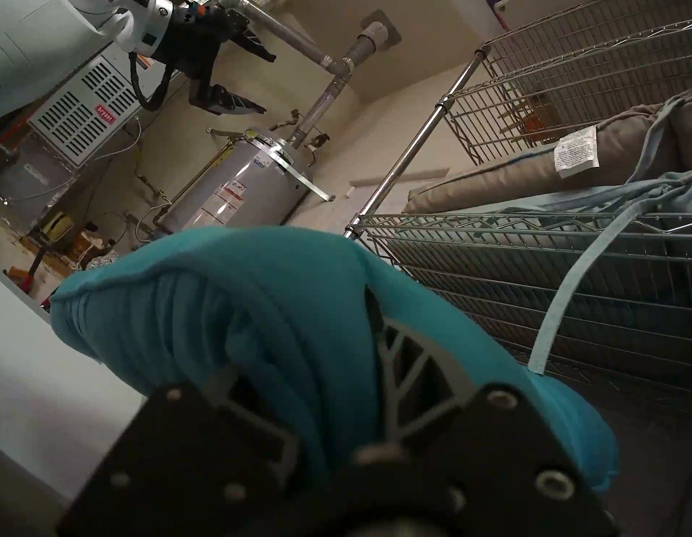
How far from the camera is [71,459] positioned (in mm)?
389

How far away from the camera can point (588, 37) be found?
655 millimetres

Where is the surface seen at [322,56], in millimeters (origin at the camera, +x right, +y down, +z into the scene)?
(-157, -1426, 2191)

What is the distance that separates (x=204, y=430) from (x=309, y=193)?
260.4 cm

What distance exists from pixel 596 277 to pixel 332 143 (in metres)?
2.82

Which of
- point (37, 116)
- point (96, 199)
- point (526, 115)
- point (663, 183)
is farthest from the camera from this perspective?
point (96, 199)

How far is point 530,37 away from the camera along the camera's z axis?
74.1 cm

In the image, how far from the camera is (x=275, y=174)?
2.28m

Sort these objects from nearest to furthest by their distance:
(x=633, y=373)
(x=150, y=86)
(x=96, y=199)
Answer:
(x=633, y=373), (x=150, y=86), (x=96, y=199)

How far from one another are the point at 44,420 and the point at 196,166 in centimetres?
241.7

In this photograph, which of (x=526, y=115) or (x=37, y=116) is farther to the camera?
(x=37, y=116)

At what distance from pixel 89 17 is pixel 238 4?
217.6 cm

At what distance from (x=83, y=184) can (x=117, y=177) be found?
342 mm

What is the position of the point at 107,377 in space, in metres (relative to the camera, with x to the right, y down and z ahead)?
(-0.493, 0.234, 0.685)

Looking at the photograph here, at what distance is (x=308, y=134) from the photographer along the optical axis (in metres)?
2.75

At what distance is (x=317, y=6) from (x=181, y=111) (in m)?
1.38

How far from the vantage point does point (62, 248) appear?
1796 mm

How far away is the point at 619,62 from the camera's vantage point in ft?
1.89

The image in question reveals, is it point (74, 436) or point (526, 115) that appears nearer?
point (74, 436)

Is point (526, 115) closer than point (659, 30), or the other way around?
point (659, 30)

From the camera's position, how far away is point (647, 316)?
40.2 centimetres

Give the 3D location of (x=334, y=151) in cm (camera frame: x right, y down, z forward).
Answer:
(-8.9, -97.6, 285.8)

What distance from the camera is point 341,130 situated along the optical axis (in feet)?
10.08
